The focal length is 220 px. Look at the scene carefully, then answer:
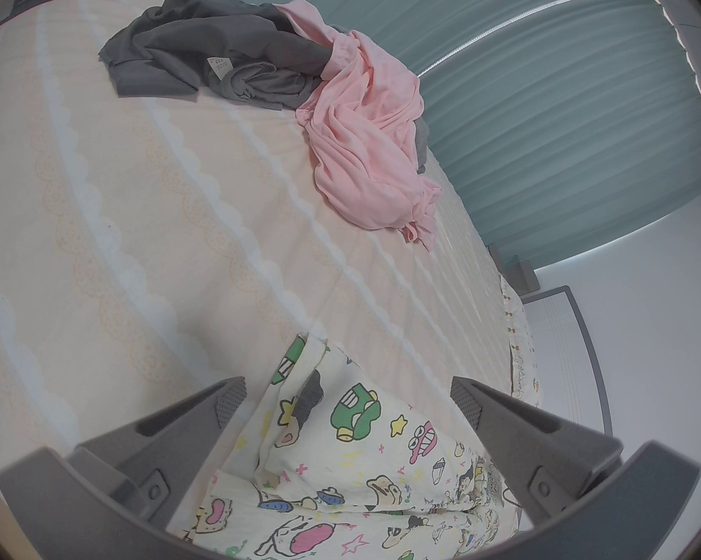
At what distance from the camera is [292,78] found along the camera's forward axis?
8.11 inches

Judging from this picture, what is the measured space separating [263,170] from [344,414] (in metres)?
0.22

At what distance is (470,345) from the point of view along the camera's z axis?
1.413ft

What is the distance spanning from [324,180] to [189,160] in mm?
132

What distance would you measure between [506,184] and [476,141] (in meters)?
0.36

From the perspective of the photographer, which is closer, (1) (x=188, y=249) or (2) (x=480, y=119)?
(1) (x=188, y=249)

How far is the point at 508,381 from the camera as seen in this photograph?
673 mm

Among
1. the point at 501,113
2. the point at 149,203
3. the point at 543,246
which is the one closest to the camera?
the point at 149,203

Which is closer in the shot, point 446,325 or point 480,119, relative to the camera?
point 446,325

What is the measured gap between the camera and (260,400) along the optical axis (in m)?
0.12

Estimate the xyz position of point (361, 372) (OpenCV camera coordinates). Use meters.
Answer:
(0.009, 0.075, 0.170)

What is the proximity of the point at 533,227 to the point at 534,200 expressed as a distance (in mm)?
218

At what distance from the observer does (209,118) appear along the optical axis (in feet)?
0.49

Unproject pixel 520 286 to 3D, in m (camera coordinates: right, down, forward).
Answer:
(1.281, 0.058, 1.401)

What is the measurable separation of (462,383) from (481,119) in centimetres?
154.0

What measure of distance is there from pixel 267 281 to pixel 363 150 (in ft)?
0.58

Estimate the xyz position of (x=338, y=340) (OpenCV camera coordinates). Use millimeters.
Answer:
(-11, 53, 185)

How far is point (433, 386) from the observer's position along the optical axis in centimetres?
27.5

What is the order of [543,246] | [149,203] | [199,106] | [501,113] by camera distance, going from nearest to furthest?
1. [149,203]
2. [199,106]
3. [501,113]
4. [543,246]

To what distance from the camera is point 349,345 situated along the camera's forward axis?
0.19 m

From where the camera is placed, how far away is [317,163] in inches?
9.72

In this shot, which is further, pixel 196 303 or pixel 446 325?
pixel 446 325

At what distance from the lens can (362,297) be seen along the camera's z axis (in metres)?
0.23
